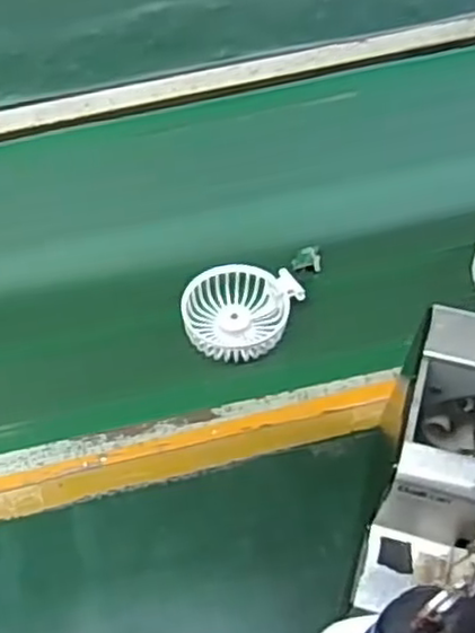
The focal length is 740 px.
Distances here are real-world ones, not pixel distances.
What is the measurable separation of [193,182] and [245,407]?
0.32 meters

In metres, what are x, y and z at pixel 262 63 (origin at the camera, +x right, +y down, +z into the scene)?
(0.022, -0.273, 0.885)

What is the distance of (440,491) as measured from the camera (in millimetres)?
404

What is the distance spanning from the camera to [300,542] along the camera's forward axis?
52.6cm

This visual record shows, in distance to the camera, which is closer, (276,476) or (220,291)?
(276,476)

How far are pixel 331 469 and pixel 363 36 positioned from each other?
1.830ft

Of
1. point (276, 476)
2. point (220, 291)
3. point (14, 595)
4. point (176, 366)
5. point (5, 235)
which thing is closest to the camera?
point (14, 595)

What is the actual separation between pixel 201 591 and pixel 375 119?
0.51m

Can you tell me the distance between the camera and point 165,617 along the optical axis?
0.49 m

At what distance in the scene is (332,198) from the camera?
83.0 cm

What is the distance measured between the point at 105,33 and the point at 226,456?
590mm

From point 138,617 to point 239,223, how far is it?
1.559 ft

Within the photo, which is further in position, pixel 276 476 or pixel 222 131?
pixel 222 131

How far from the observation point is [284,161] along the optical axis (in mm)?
823

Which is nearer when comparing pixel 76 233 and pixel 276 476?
pixel 276 476

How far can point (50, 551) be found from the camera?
515mm

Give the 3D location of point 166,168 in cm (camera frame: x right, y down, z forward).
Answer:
(-7.9, -15.2, 81.4)

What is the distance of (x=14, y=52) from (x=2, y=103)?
0.276 ft

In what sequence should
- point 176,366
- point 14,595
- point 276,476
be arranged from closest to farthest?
point 14,595, point 276,476, point 176,366

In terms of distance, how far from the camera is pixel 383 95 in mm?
795

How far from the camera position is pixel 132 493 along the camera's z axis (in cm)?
54.7

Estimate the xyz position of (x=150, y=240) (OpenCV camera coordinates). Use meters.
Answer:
(-0.099, -0.080, 0.833)

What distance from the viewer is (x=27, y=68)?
90.0 centimetres
